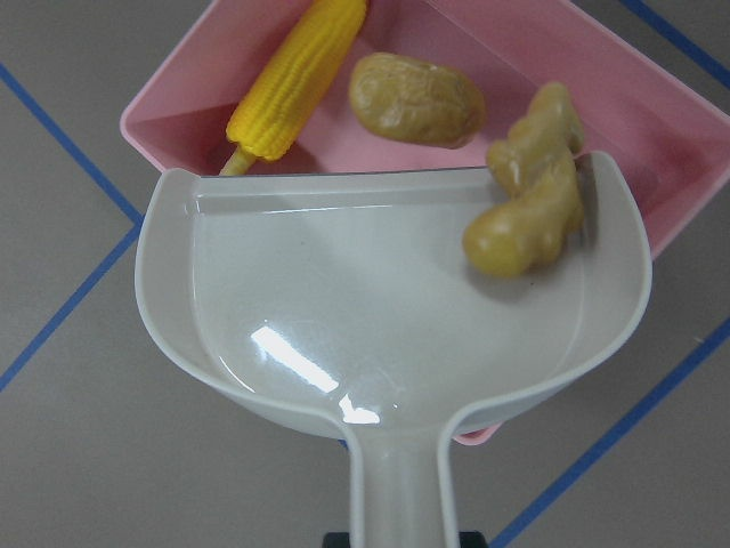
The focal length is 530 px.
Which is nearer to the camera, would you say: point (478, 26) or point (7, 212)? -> Point (478, 26) is closest.
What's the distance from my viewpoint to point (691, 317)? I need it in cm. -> It's roughly 38.9 cm from the lens.
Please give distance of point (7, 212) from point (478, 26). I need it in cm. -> Roughly 45.5 cm in a straight line.
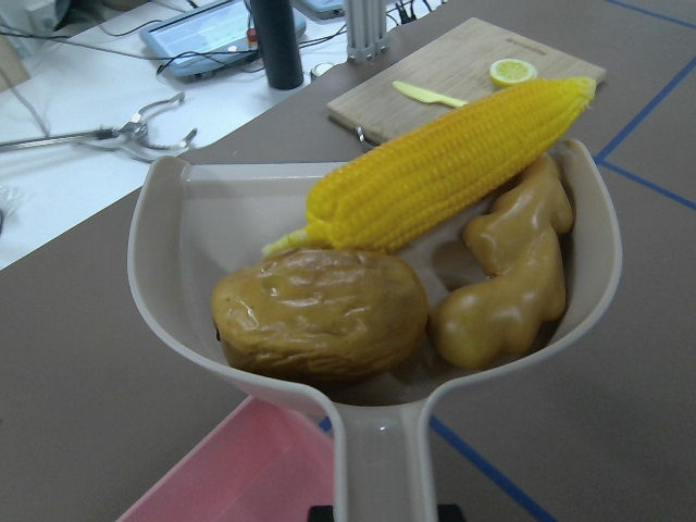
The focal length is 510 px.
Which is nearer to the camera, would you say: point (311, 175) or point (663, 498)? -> Point (311, 175) is closest.
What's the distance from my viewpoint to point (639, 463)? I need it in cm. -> It's roughly 40.0 cm from the lens.
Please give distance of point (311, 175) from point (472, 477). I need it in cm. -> Roughly 28.7 cm in a straight line.
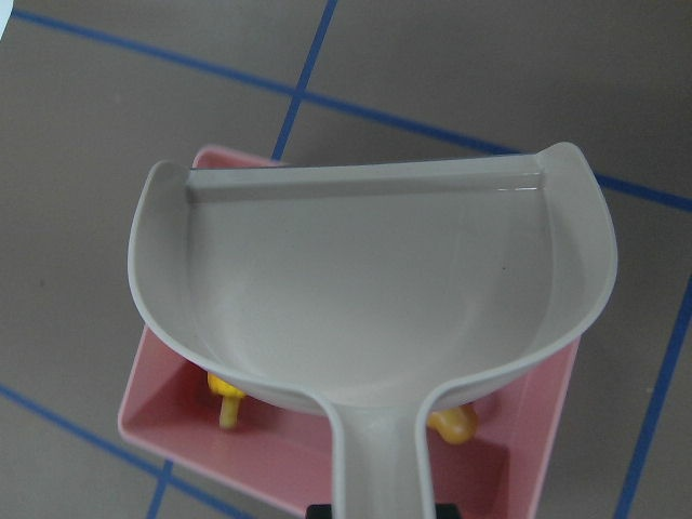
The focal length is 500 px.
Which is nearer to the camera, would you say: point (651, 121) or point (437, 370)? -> Point (437, 370) is closest.
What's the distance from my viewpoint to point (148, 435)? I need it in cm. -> It's roughly 39.3 cm from the lens.
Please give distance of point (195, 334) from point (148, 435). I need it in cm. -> Roughly 20.7 cm in a straight line.
